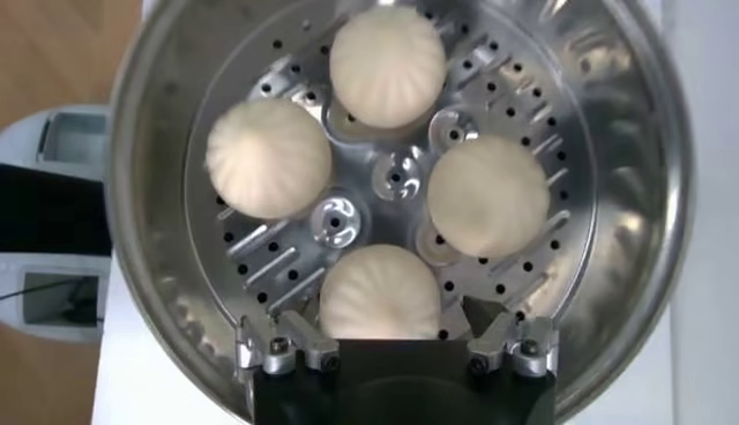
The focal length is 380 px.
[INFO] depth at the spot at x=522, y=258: 25.4 centimetres
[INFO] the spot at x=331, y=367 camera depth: 14.6 centimetres
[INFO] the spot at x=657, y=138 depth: 19.7 centimetres
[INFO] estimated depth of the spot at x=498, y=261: 25.4 centimetres
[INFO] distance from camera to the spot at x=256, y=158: 20.8 centimetres
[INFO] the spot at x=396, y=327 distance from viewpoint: 20.2 centimetres
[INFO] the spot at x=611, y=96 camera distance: 22.7 centimetres
